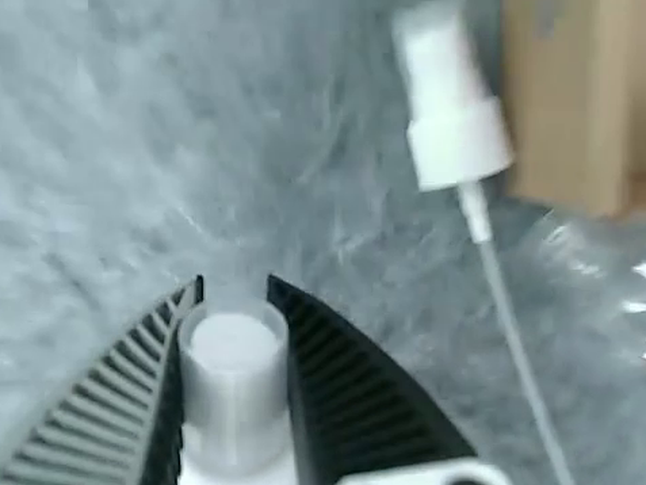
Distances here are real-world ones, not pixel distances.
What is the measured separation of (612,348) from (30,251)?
0.164m

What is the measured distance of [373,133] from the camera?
0.543 ft

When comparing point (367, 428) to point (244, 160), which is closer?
point (367, 428)

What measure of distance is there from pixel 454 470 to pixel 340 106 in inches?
4.18

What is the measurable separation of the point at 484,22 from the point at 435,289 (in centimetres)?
7.2

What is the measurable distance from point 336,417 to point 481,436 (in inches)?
3.85

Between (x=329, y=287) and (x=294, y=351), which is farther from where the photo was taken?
(x=329, y=287)

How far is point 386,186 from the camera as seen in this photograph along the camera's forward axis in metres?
0.168

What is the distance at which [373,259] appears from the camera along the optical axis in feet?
0.560

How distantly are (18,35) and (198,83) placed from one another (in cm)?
4.9

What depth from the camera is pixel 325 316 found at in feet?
0.411

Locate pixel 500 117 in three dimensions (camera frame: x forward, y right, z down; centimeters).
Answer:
(16.4, 4.7, -3.3)

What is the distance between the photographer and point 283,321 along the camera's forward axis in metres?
0.116

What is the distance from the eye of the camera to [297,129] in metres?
0.164

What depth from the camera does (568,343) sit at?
0.177 m

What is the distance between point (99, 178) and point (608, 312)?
0.475ft

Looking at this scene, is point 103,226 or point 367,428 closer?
point 367,428

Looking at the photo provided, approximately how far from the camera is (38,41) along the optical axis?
156mm

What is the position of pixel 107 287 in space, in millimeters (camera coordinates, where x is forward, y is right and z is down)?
(167, -60, 13)

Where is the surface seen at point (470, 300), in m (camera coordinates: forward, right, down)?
(0.174, 0.041, 0.016)

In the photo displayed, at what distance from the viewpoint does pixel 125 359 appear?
10.7 centimetres
